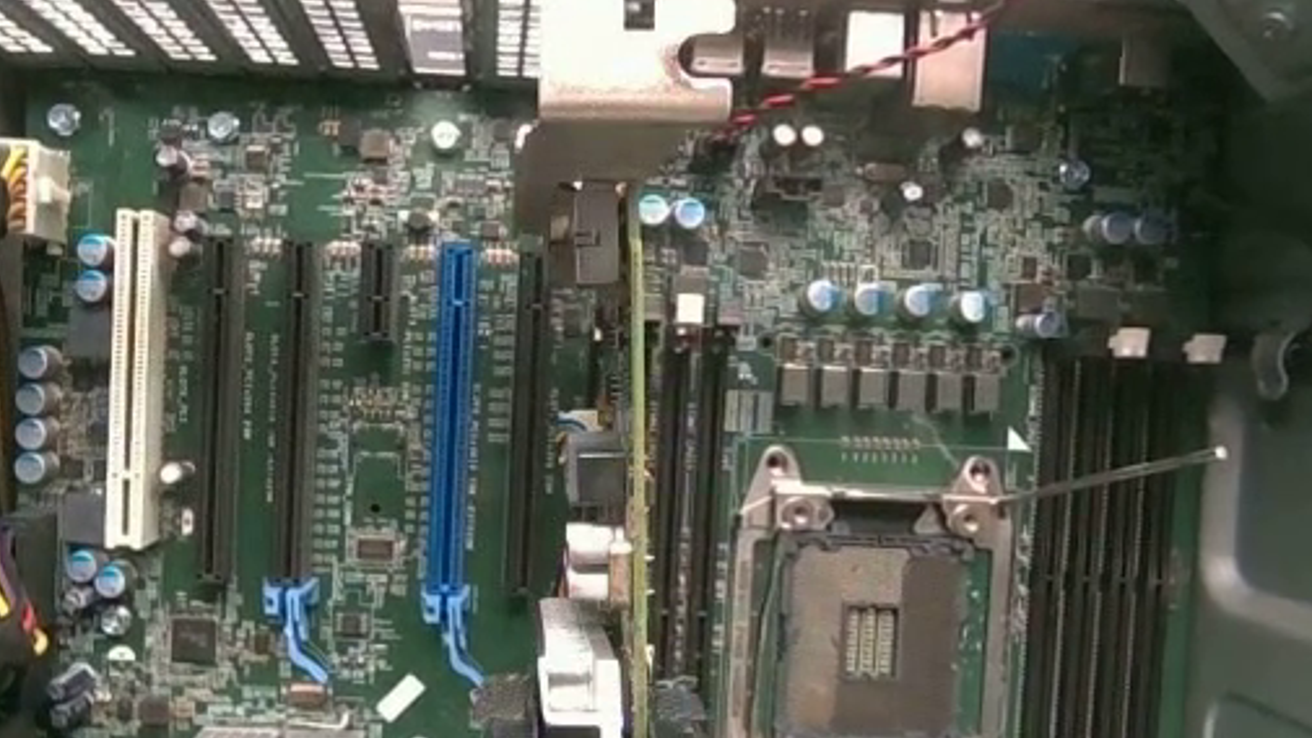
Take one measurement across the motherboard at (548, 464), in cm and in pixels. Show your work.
Real span ≈ 27.5 cm
Endpoints: (25, 487), (1045, 443)
Span in the image = √((1045 - 25)² + (487 - 443)²) = 1021 px
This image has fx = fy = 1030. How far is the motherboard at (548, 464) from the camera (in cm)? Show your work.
Distance = focal length × real span / span in the image = 1030 × 27.5 / 1021 = 27.7 cm
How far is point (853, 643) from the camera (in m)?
0.28
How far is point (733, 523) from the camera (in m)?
0.28
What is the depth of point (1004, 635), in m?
0.28
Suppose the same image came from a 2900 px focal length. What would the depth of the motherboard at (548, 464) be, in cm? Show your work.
Distance = focal length × real span / span in the image = 2900 × 27.5 / 1021 = 78.1 cm
